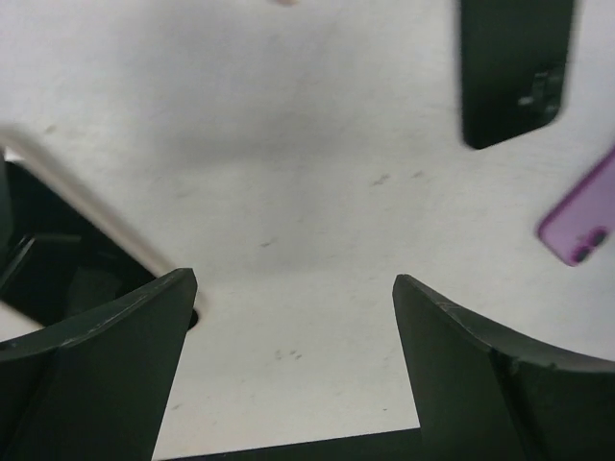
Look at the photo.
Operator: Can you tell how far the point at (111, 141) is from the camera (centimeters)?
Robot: 18.4 cm
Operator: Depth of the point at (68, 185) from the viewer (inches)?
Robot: 7.4 in
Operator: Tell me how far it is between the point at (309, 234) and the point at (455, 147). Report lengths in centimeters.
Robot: 10.8 cm
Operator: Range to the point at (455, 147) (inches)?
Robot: 9.4 in
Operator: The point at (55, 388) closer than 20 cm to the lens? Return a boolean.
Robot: true
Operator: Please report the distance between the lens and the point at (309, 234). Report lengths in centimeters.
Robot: 24.2 cm
